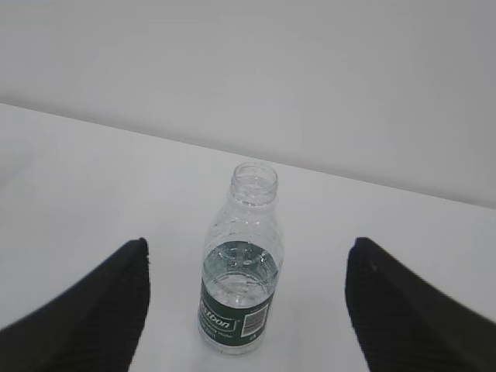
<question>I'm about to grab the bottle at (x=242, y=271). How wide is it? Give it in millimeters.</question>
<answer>Approx. 59 millimeters</answer>
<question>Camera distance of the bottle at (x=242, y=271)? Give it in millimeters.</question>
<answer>Approx. 260 millimeters</answer>
